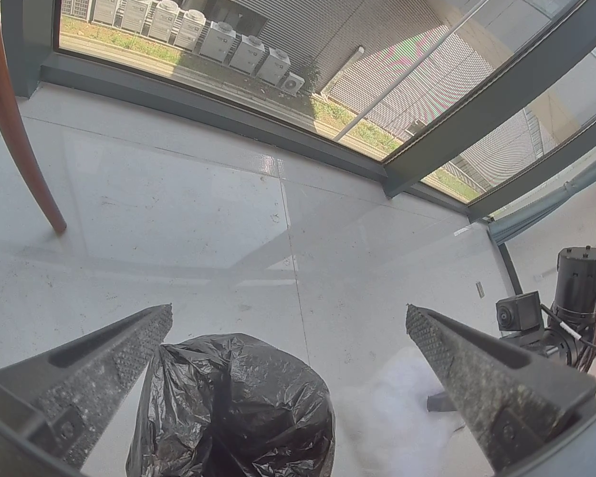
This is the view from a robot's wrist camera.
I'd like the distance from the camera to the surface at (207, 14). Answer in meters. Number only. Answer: 0.410
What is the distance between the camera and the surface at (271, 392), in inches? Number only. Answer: 10.5
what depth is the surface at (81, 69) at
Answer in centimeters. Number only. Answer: 37.7
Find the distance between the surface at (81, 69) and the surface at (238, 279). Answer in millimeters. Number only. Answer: 652
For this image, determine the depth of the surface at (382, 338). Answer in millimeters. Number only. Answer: 801
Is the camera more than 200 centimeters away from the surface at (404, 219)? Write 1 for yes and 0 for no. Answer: 0
